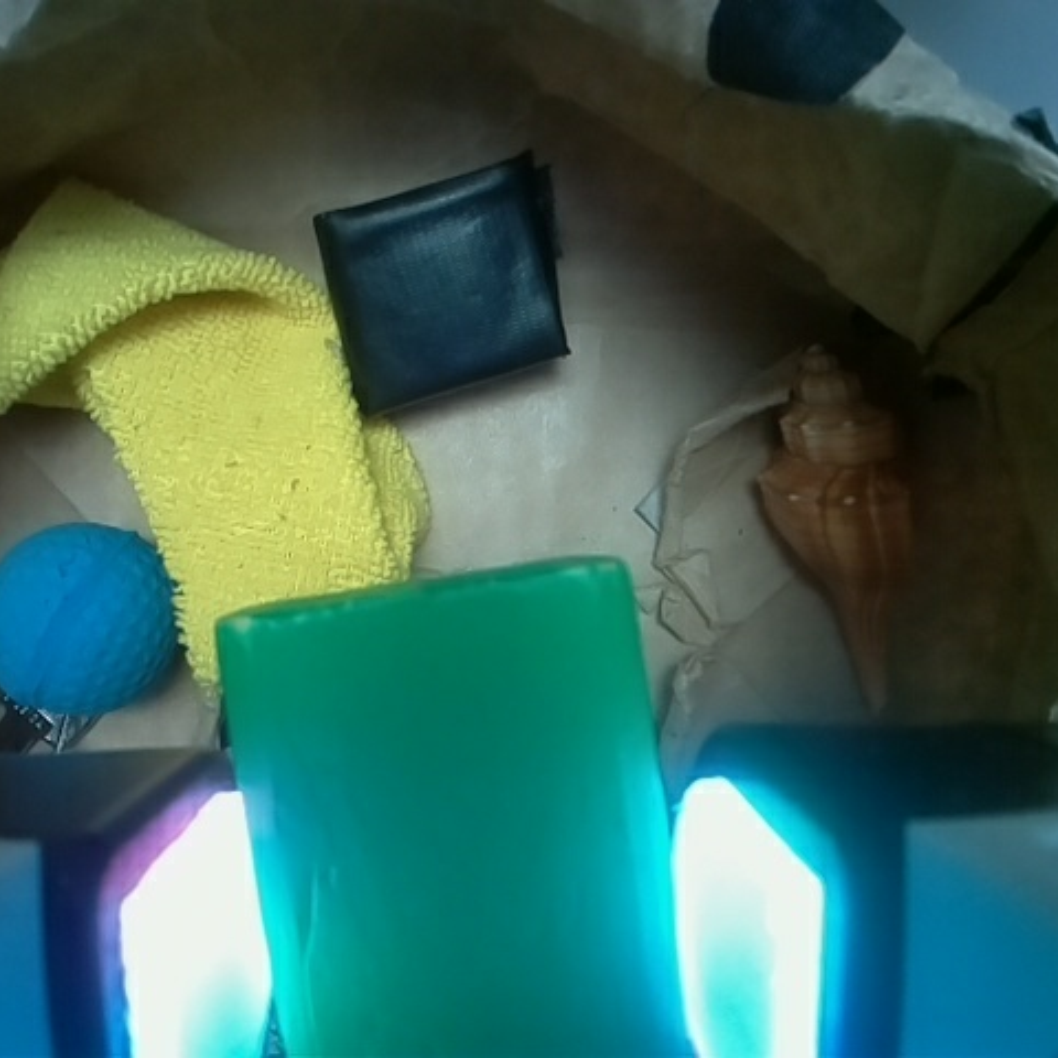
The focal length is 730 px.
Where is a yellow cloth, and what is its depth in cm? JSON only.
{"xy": [243, 419], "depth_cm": 14.7}
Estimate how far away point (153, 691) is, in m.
0.177
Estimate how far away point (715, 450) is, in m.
0.172
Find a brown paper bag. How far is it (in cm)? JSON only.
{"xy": [1006, 243], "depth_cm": 7.8}
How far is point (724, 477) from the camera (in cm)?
17.3
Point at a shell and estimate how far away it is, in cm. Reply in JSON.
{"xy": [838, 474], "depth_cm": 14.7}
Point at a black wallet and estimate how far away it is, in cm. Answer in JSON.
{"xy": [444, 276], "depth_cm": 14.7}
